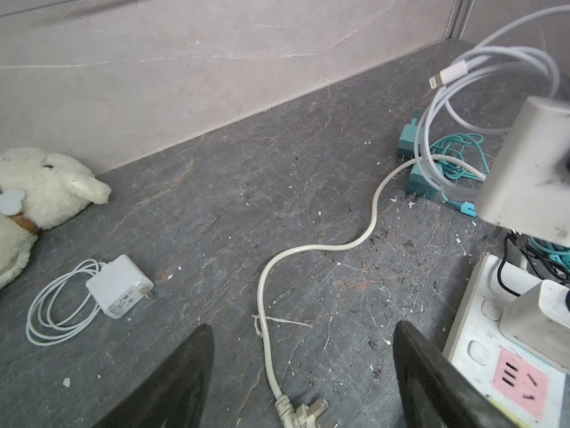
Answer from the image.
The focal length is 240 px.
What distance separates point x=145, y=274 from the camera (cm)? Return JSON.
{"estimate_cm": 34.0}
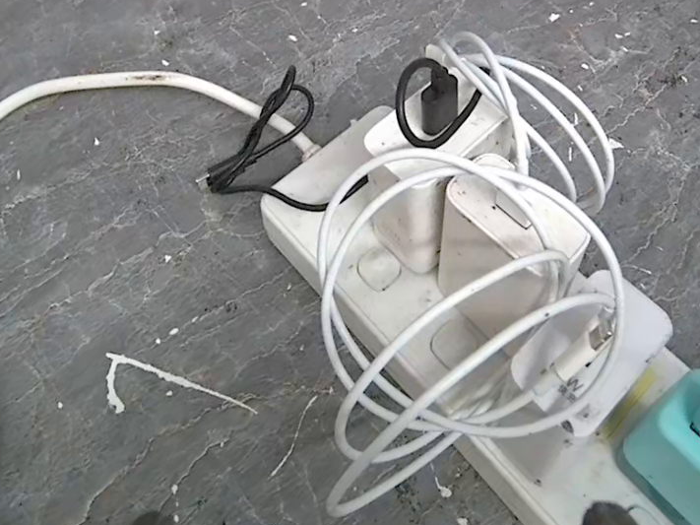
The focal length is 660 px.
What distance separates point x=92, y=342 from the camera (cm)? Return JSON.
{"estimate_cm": 29.6}
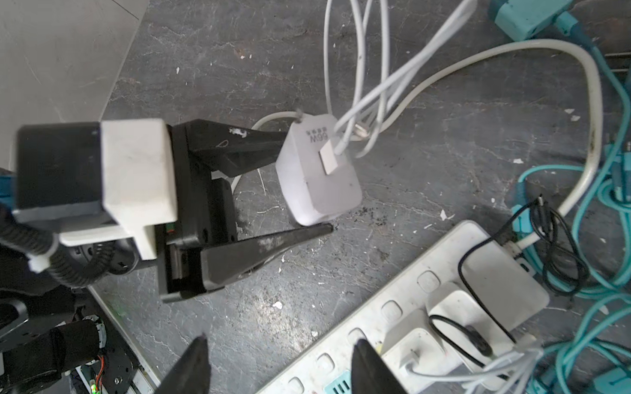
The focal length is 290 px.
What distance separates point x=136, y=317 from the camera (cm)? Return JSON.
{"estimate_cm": 42.7}
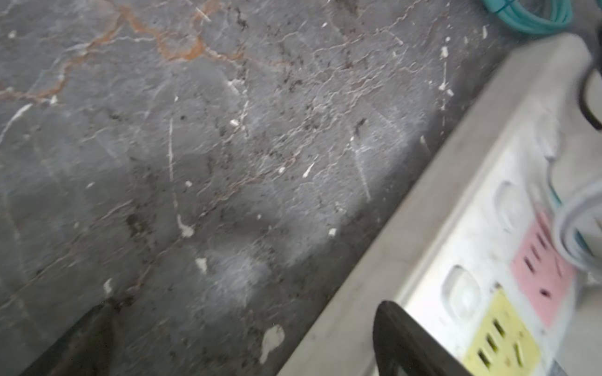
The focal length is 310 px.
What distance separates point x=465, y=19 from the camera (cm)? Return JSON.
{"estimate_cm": 18.2}
